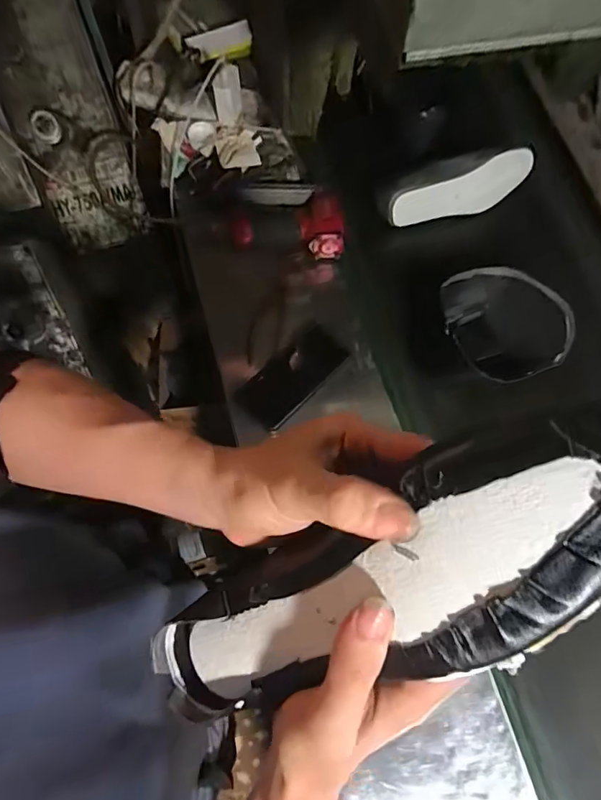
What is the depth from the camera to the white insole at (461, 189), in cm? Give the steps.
Opposite edges: (389, 199), (529, 175)
Real span across the view ≈ 24.5 cm
Span in the image = √((529 − 389)² + (199 − 175)²) = 142 px
Focal length ≈ 480 px
Distance from the camera = focal length × real span / span in the image = 480 × 24.5 / 142 = 82.8 cm
